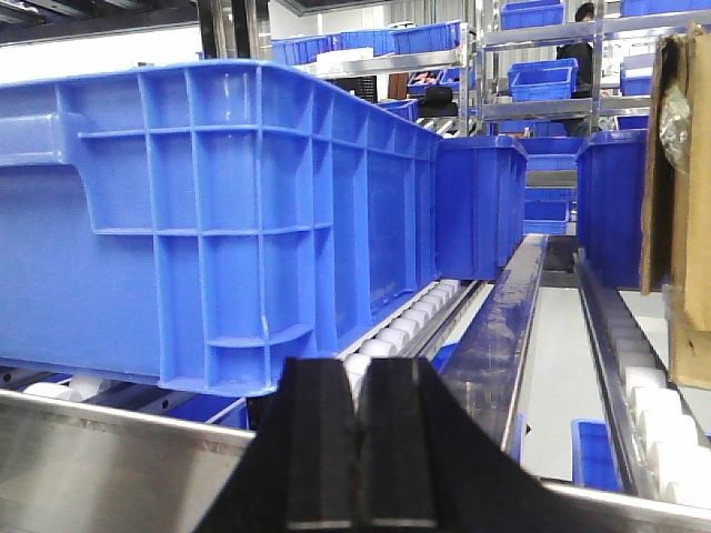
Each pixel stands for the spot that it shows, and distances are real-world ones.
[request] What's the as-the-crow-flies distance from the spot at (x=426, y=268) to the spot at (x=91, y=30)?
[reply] 39.8 inches.
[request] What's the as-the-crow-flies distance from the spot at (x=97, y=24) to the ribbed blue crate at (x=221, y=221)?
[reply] 43.2 inches.
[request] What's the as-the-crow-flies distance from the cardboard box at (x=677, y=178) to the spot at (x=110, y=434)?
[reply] 12.6 inches.
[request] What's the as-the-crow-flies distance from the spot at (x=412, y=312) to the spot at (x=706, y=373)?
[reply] 9.2 inches.
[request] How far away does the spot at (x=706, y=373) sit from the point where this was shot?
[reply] 12.3 inches.
